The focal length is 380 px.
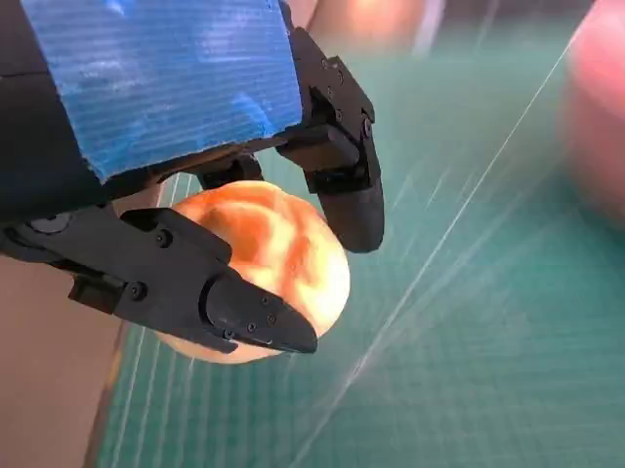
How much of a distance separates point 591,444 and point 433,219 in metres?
0.14

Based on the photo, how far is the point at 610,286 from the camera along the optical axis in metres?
0.22

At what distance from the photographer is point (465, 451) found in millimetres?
171

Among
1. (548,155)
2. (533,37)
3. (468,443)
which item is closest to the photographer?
(468,443)

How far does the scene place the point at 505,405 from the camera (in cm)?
18.3

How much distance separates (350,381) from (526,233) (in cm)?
15.3

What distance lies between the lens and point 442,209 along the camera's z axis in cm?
26.4

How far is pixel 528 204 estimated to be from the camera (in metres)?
0.26

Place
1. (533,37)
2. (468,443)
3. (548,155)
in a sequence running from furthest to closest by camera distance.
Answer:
(533,37) > (548,155) > (468,443)

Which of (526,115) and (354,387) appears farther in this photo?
(526,115)

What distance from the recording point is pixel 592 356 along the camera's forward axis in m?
0.20

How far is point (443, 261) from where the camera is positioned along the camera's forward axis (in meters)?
0.24

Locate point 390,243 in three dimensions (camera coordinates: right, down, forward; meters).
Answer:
(0.051, 0.004, 0.247)

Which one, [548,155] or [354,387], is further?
[548,155]

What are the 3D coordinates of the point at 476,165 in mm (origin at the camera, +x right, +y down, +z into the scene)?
(126, -54, 291)

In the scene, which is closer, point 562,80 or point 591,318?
point 591,318

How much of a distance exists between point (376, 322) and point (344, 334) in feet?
0.06

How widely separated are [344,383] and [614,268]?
0.18 m

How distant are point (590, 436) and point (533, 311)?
63 millimetres

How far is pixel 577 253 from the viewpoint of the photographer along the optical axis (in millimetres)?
238

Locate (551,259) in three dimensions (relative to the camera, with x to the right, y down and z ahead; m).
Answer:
(0.149, 0.014, 0.235)

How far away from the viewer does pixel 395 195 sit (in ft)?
0.90

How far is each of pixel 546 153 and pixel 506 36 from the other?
0.20m
